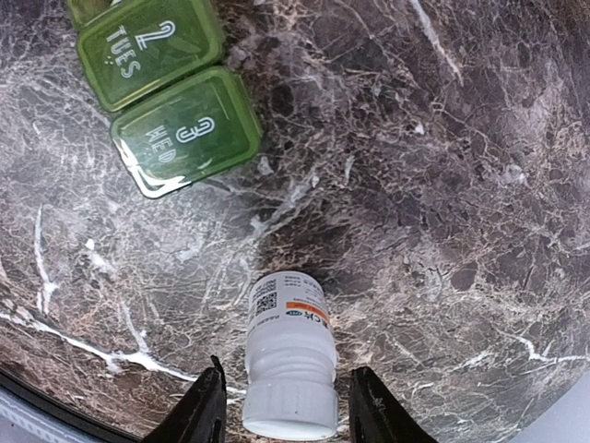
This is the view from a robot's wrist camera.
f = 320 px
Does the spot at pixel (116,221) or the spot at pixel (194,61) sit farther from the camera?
the spot at pixel (116,221)
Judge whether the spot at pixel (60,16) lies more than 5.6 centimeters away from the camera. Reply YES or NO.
YES
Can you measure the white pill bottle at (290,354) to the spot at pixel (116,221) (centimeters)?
9 centimeters
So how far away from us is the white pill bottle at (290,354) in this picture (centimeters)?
9 centimeters
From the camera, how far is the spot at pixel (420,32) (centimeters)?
9 centimeters
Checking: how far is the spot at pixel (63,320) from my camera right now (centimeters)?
14 centimeters
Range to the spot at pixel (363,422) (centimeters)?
8 centimeters
